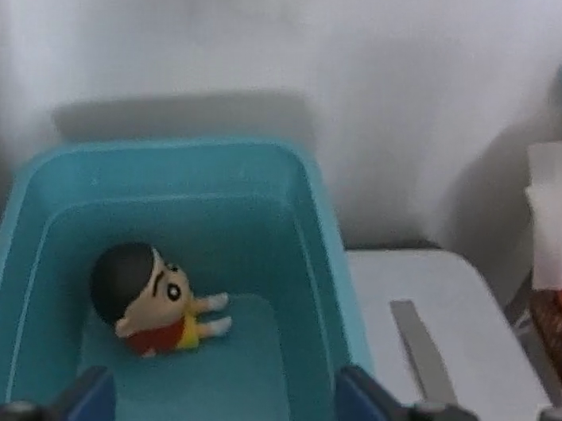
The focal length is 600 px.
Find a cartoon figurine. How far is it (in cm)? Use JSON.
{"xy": [142, 296], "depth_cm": 39.6}
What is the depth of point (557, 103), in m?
0.496
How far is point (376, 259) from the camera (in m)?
0.510
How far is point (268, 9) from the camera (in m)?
0.416
